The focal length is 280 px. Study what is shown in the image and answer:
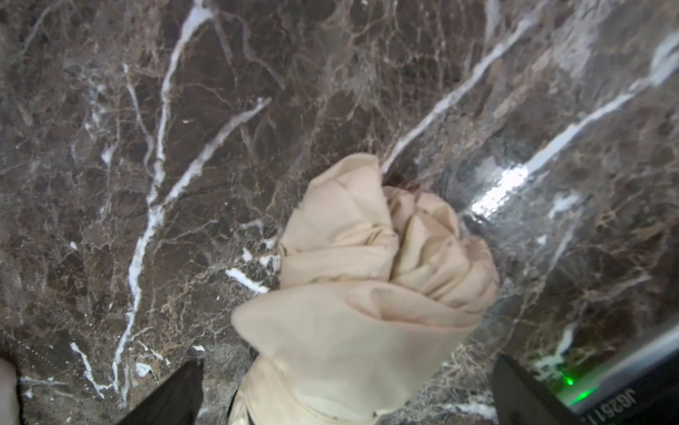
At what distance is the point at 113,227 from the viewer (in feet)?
0.55

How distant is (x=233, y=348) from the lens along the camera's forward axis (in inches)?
6.77

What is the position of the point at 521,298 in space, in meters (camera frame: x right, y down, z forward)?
(0.086, 0.038, 0.134)

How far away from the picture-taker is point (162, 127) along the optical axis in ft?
0.47

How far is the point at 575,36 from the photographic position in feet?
0.35

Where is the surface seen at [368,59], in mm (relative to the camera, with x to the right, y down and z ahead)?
(12, -61, 121)

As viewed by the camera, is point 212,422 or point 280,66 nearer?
point 280,66

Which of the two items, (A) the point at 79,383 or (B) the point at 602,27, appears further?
(A) the point at 79,383

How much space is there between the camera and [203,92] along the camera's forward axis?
0.449ft

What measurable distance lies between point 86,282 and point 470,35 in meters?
0.26

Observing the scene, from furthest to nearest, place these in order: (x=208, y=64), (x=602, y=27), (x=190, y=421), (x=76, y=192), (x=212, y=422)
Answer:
1. (x=212, y=422)
2. (x=76, y=192)
3. (x=208, y=64)
4. (x=602, y=27)
5. (x=190, y=421)

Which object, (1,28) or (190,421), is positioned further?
(1,28)

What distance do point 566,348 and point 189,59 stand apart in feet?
0.73

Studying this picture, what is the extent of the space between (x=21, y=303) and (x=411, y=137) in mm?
290

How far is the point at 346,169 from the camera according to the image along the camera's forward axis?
0.301ft

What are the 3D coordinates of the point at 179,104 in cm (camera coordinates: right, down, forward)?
(-8.1, -5.1, 14.0)

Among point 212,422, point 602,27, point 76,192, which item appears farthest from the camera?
point 212,422

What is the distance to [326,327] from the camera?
83mm

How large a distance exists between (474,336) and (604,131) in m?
0.10

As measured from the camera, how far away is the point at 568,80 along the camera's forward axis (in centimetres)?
11.1

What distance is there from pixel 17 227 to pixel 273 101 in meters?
0.20

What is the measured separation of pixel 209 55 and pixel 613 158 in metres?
0.18

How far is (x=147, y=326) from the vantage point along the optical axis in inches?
7.11
